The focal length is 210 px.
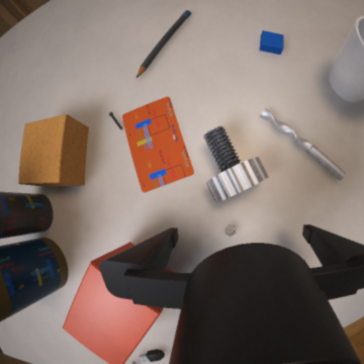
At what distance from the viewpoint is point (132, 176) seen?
20.9 cm

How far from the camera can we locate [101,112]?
0.725ft

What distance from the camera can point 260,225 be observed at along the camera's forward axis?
186mm

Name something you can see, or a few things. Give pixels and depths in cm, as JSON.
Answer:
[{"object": "bolt", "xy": [226, 160], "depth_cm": 16.5}, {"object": "plug", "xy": [152, 356], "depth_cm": 18.3}, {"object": "box", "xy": [54, 152], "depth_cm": 17.7}, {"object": "block", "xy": [107, 316], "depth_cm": 12.6}, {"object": "nut", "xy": [232, 234], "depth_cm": 18.5}, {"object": "card", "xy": [157, 145], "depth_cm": 20.6}]

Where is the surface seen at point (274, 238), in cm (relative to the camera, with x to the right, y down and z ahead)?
(8.5, 5.4, 18.3)

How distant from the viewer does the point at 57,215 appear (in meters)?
0.221

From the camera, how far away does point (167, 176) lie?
0.202 metres

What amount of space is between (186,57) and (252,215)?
7.21 inches

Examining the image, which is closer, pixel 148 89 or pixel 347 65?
pixel 347 65

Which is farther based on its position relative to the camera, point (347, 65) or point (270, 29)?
point (270, 29)

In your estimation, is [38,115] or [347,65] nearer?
[347,65]

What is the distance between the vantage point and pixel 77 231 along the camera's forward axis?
0.706 feet

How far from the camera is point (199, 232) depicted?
195 mm

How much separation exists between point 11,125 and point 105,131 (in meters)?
0.184

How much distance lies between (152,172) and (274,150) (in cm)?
11.9

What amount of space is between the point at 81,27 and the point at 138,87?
0.564 ft

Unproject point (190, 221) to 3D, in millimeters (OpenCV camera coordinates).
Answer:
(7, 37, 197)

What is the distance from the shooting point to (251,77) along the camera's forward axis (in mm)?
198
